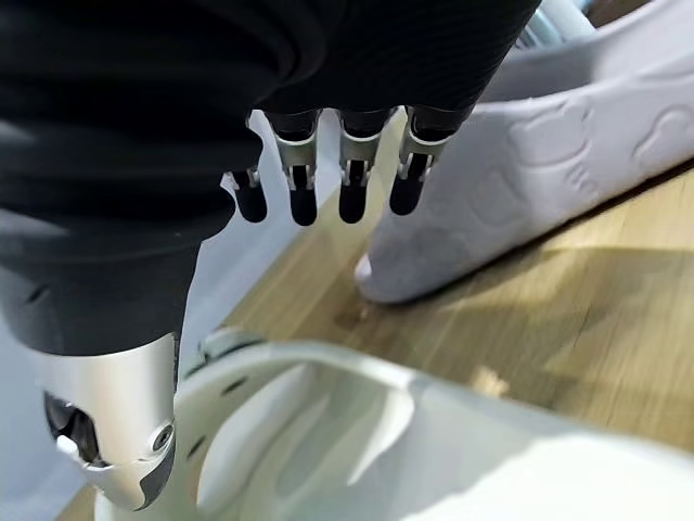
**Question:** Can you tell how far the spot at (x=684, y=227) is from the camera?
1) 6 inches 2) 4 inches
**Answer:** 1

**Question:** Would you say the spot at (x=583, y=461) sits under 7 inches away from the camera?
1) No 2) Yes
**Answer:** 2

**Question:** So how far away from us is the spot at (x=153, y=452) in this picture?
1) 1 inch 2) 2 inches 3) 3 inches
**Answer:** 3

**Question:** I'm trying to figure out if the spot at (x=286, y=109) or the spot at (x=280, y=432) is closer to the camera. Which?
1) the spot at (x=280, y=432) 2) the spot at (x=286, y=109)
**Answer:** 2

**Question:** Distance from the spot at (x=684, y=227) to the spot at (x=156, y=470)?
1) 5 inches 2) 9 inches 3) 15 inches
**Answer:** 2

